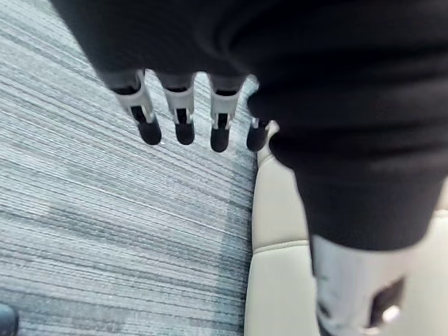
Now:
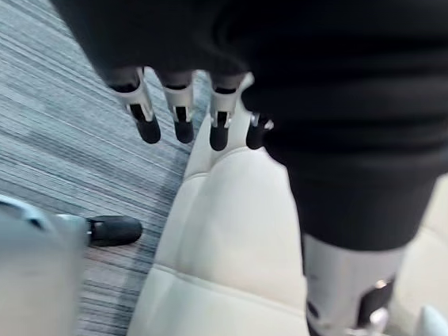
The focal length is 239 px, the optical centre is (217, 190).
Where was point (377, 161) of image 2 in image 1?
on the gripper
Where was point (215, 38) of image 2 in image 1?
on the gripper
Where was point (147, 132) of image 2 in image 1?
on the gripper
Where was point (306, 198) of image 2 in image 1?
on the gripper
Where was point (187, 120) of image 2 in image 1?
on the gripper
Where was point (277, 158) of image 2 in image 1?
on the gripper
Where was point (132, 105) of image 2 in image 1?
on the gripper
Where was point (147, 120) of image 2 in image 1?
on the gripper
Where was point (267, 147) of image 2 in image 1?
on the gripper
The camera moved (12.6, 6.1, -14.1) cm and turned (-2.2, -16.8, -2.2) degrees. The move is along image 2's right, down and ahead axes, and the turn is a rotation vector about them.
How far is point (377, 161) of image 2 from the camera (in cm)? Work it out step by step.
In image 1: it moves with the camera, so can't triangulate
Depth by eye ≈ 4.9 cm
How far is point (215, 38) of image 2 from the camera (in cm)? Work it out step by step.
In image 1: it moves with the camera, so can't triangulate
Depth by eye ≈ 5.8 cm
